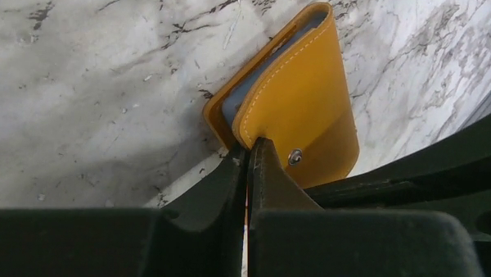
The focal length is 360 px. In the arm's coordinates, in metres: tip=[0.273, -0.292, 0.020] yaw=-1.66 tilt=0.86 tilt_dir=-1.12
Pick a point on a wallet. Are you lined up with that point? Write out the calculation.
Wallet: pixel (282, 102)
Spot straight below the gripper: (230, 134)
Error right in the picture ≈ 0.012 m
Error up in the picture ≈ 0.018 m
Picture right, in the arm's axes = (cos(yaw), sin(yaw)) = (cos(-1.66), sin(-1.66)) = (-0.089, -0.996)
Picture up, in the arm's axes = (-sin(yaw), cos(yaw)) = (0.996, -0.089)
Move = error right × picture right + error up × picture up = 0.012 × (-0.089, -0.996) + 0.018 × (0.996, -0.089) = (0.017, -0.014) m
Goal = tip + move = (0.273, -0.292) + (0.017, -0.014) = (0.290, -0.306) m
Distance to move = √(0.017² + (-0.014)²) = 0.022 m
Lined up (within 0.02 m)? 0.022 ≥ 0.02, so no
